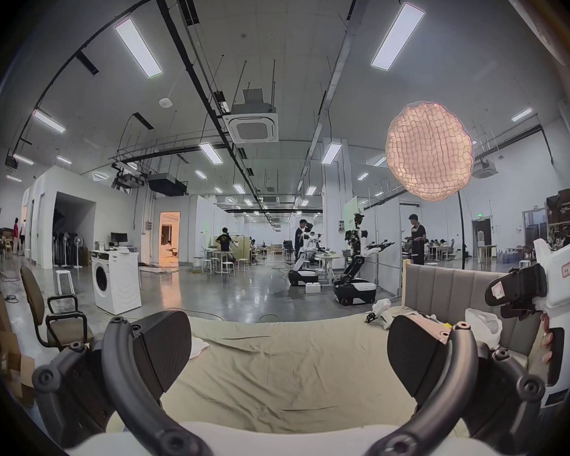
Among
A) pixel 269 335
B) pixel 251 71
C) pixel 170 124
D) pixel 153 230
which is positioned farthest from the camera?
pixel 153 230

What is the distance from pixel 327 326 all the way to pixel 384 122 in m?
6.743

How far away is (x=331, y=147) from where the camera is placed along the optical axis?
13.850ft

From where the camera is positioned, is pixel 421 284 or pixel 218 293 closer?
pixel 421 284

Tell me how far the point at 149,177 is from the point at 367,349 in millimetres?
7625

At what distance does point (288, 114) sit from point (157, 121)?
462.2 cm

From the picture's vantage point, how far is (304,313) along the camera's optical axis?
2484mm

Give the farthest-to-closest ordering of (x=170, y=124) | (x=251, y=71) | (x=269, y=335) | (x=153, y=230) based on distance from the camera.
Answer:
(x=153, y=230), (x=170, y=124), (x=251, y=71), (x=269, y=335)

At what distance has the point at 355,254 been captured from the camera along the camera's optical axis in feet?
9.455

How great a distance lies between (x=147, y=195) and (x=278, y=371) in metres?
8.398

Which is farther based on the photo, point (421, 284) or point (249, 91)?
point (249, 91)

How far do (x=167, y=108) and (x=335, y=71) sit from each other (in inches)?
197.30

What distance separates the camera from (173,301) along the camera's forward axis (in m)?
2.709

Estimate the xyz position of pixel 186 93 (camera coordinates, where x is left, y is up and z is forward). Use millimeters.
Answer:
(2828, 3793, 3754)

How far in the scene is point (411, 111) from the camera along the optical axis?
3.333ft

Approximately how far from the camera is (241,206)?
8.488 m

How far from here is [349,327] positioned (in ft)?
3.310

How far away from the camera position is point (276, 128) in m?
3.267

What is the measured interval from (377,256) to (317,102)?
462.6 centimetres

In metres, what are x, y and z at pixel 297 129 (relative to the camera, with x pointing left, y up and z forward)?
(-0.423, 3.611, 6.050)

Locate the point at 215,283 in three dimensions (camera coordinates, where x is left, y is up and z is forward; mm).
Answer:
(1790, -1423, 4361)

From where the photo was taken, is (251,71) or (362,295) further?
(251,71)

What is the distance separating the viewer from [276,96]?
4.420 m
